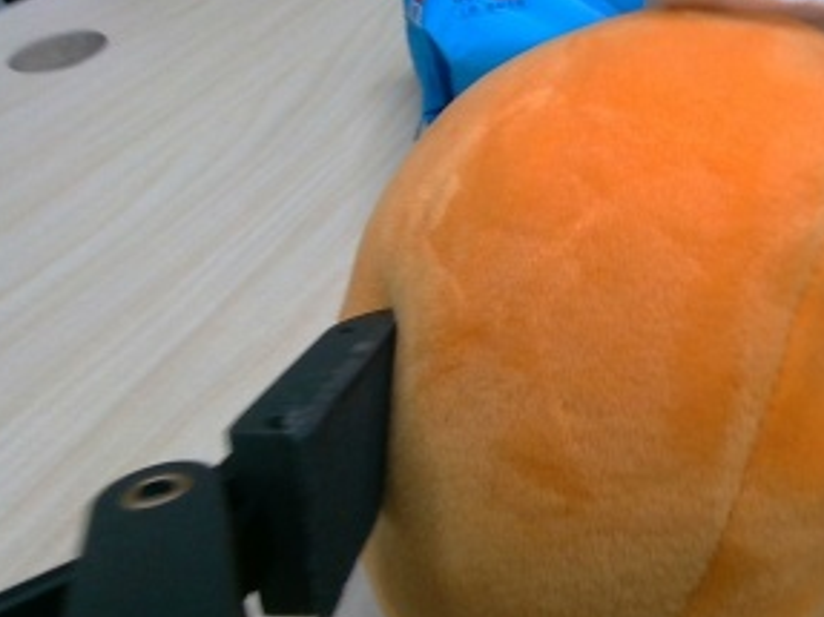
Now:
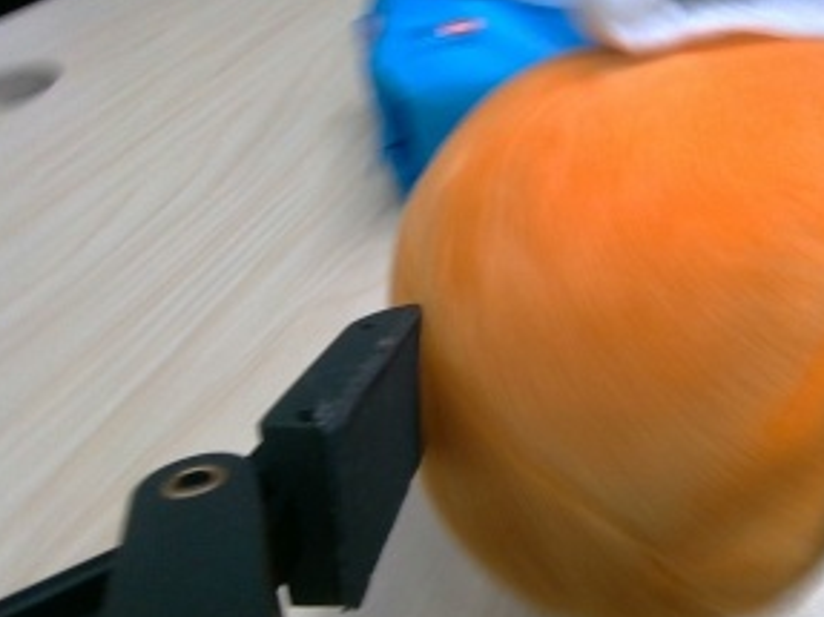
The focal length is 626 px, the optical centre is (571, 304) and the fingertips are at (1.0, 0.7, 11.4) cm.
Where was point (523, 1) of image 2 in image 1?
out of view
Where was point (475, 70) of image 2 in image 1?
[520, 33]
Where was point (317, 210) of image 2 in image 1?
[353, 181]
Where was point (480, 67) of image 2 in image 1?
[526, 30]
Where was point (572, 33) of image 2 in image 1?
out of view
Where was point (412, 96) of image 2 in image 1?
[455, 58]
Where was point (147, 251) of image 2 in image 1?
[186, 216]
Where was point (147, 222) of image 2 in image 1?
[187, 187]
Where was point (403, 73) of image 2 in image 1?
[446, 34]
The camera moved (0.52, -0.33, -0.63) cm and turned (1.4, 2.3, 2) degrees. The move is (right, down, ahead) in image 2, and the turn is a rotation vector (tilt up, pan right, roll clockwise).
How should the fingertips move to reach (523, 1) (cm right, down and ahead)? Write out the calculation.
Match in image 1: out of view, so can't triangulate
Depth ≈ 23.2 cm
Right of the camera = (x - centre x) × depth / focal length = (523 - 571) × 23.2 / 626 = -1.8 cm
Down from the camera = (y - centre y) × depth / focal length = (1 - 304) × 23.2 / 626 = -11.2 cm
From the fingertips = (right, down, depth) - fingertips = (-1.8, -11.2, 23.2) - (1.0, 0.7, 11.4) = (-2.8, -11.9, 11.8) cm
Is that point where the fingertips would close? no
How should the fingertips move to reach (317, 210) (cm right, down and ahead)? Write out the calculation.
Match in image 1: (353, 181)
Lens distortion: small
With the camera's turn undone = (353, 181) rotated by (-1.4, -2.3, -2) degrees = (321, 203)
Disparity in y = 203 - 210 = -7 px, too small to triangulate
Depth ≈ 26.9 cm
Right of the camera = (x - centre x) × depth / focal length = (317 - 571) × 26.9 / 626 = -10.9 cm
Down from the camera = (y - centre y) × depth / focal length = (210 - 304) × 26.9 / 626 = -4.0 cm
From the fingertips = (right, down, depth) - fingertips = (-10.9, -4.0, 26.9) - (1.0, 0.7, 11.4) = (-11.9, -4.7, 15.5) cm
Is that point where the fingertips would close? no
